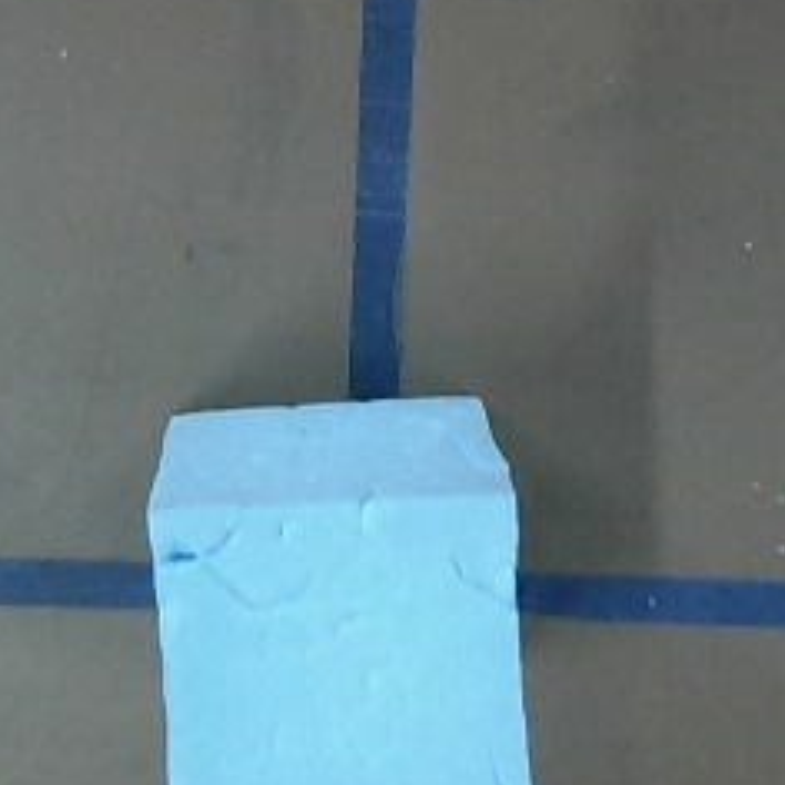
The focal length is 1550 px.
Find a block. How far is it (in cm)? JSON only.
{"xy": [337, 537], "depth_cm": 24.6}
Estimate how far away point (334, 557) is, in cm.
24.6
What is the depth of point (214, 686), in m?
0.25
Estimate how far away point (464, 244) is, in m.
0.30
